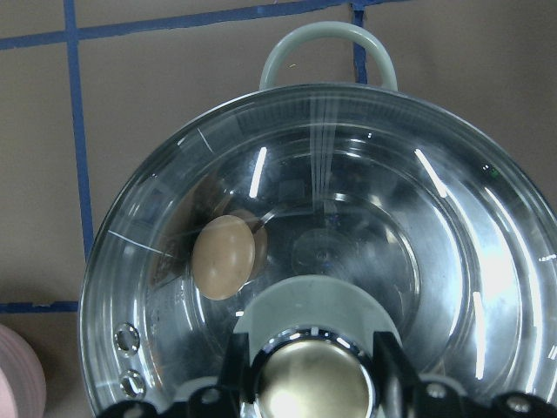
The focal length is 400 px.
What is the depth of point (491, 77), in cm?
30.8
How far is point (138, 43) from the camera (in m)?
0.338
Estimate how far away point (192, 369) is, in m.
0.248
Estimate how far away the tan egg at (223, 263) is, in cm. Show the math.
Physical size ≈ 5.7 cm
Edge pixels: (223, 216), (223, 299)
Apparent size = 299 − 216 = 83 px
Depth = focal length × physical size / apparent size = 400 × 5.7 / 83 = 27.5 cm
